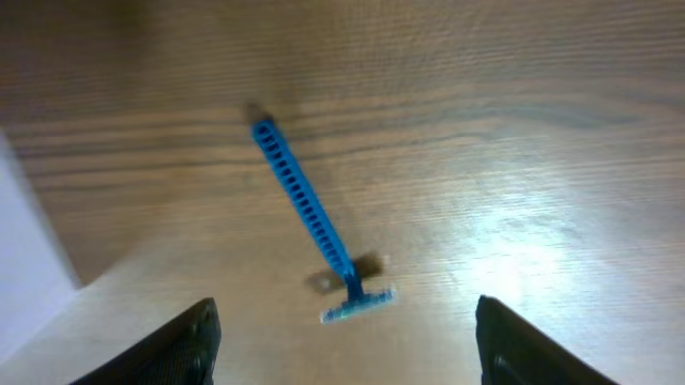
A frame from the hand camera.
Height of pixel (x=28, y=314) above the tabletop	33 millimetres
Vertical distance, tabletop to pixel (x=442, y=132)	0 millimetres
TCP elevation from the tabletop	90 millimetres
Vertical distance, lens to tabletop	164 millimetres
